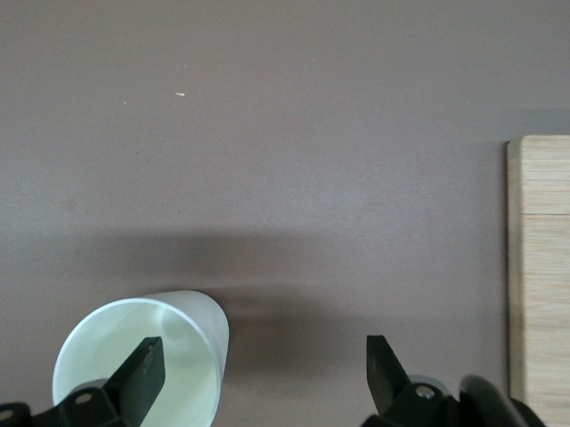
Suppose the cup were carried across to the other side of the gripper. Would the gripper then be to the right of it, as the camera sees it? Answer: No
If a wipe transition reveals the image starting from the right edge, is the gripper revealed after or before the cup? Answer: Before
